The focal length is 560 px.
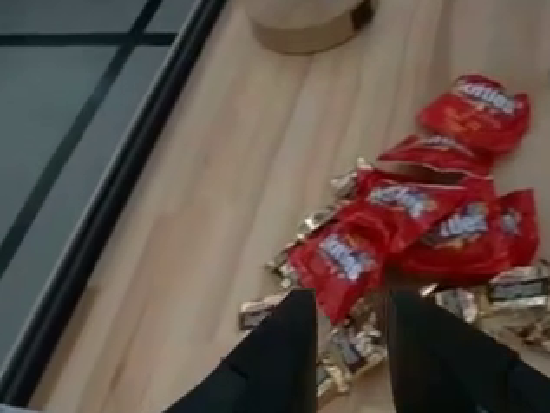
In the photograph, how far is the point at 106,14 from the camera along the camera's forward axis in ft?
7.597

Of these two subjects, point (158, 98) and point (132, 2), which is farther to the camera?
point (132, 2)

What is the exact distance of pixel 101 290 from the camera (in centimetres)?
47.5

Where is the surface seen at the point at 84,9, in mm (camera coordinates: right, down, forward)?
(-799, -825, 2386)

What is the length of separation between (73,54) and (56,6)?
1.316 feet

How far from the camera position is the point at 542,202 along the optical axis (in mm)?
409

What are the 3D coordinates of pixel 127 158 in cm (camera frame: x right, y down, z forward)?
(-13.8, -4.4, 53.2)

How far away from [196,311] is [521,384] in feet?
1.270

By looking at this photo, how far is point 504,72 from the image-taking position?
19.13 inches

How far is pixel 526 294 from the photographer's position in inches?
14.16

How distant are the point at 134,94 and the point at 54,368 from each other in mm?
1654

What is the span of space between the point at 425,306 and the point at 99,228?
440 mm

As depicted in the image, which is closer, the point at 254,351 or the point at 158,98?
the point at 254,351

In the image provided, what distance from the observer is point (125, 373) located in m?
0.424

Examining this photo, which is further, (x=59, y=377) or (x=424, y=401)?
(x=59, y=377)

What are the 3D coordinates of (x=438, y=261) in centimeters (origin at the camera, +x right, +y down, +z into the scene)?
(11.0, 3.7, 37.5)

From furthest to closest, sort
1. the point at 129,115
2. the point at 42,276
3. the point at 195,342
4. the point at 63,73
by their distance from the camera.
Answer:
1. the point at 63,73
2. the point at 129,115
3. the point at 42,276
4. the point at 195,342

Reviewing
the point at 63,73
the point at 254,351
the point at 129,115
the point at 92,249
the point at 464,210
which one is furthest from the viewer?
the point at 63,73

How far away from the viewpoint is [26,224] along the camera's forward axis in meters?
1.771

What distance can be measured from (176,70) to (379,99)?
218 millimetres

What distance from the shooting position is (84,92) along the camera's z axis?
2.068m

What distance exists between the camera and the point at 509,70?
485 mm

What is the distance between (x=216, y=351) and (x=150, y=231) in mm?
135
